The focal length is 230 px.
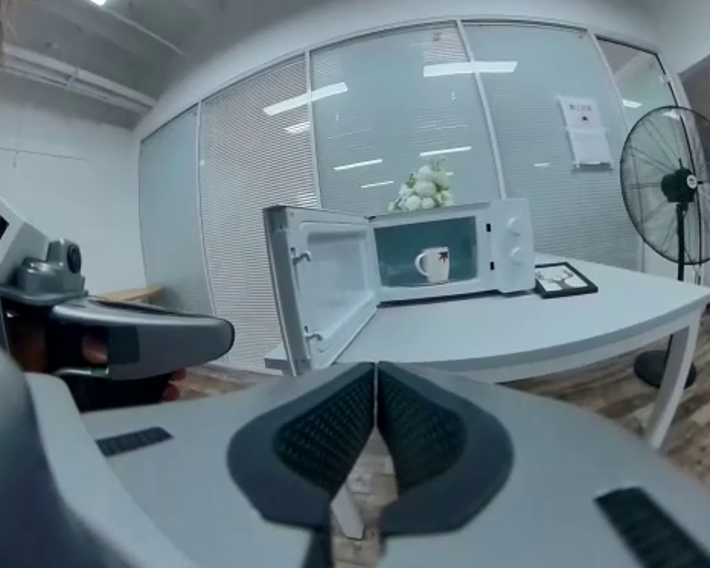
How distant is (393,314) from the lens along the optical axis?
57.3 centimetres

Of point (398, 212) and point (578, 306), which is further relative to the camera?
point (398, 212)

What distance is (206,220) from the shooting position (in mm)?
1656

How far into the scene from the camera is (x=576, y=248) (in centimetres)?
100.9

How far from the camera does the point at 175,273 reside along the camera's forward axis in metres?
1.888

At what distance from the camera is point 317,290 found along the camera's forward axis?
0.348m

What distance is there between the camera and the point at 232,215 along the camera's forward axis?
157.5cm

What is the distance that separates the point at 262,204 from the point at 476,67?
66.04 inches

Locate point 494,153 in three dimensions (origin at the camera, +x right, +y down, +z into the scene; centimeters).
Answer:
(78.6, -72.5, 102.7)

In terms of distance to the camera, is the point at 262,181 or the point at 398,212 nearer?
the point at 398,212

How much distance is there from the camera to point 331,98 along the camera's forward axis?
1201mm

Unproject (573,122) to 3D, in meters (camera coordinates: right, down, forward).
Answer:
(1.332, -0.944, 0.828)

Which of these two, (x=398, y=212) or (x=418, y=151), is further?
(x=418, y=151)

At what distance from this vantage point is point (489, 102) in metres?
0.958

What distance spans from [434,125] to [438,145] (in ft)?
0.418

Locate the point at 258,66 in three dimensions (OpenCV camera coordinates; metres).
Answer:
(-0.801, -1.646, 1.255)

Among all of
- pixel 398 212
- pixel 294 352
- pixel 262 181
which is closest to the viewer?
pixel 294 352

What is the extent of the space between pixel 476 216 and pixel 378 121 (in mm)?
1034

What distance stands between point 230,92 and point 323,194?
1301mm

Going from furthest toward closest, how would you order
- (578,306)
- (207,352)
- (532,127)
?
(532,127) → (578,306) → (207,352)

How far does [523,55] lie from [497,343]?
180.3 centimetres

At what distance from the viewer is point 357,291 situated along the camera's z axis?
0.520 metres

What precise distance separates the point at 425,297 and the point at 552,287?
13.30 inches
